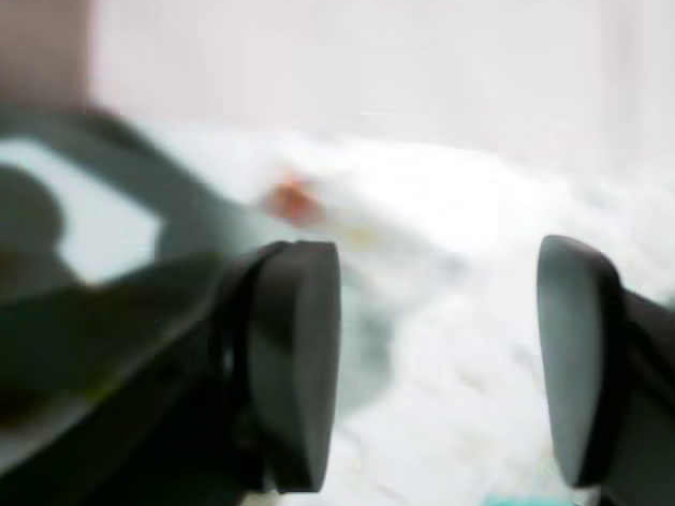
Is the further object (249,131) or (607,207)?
(607,207)

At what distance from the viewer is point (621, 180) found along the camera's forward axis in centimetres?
20.6

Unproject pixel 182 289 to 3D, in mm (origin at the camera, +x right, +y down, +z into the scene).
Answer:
(-30, 8, 121)

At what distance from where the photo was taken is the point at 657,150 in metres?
0.216

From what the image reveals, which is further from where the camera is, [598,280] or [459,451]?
[459,451]

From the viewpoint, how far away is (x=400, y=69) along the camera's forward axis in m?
0.131

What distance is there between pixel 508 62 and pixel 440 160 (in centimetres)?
3.2

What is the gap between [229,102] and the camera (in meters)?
0.112

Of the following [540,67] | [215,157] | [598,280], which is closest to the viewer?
[598,280]

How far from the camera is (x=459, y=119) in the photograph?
0.480 feet

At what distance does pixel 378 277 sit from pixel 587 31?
9.7 cm

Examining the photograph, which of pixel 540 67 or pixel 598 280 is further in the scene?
pixel 540 67

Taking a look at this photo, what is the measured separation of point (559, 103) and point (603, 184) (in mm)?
46

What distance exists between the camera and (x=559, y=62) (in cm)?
16.3

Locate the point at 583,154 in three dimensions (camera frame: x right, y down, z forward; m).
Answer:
(0.080, -0.032, 0.185)

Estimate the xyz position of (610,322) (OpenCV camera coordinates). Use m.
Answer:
(0.039, 0.010, 0.078)

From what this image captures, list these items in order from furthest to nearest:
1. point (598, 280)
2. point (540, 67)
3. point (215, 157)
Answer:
point (540, 67) > point (215, 157) > point (598, 280)

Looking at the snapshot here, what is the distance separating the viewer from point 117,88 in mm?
104

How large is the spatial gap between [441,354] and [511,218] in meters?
0.046

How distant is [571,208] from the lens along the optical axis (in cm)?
19.0

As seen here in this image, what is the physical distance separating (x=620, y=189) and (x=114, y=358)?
17.8 cm

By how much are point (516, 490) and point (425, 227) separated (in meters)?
0.144

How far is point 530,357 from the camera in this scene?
20.3 centimetres
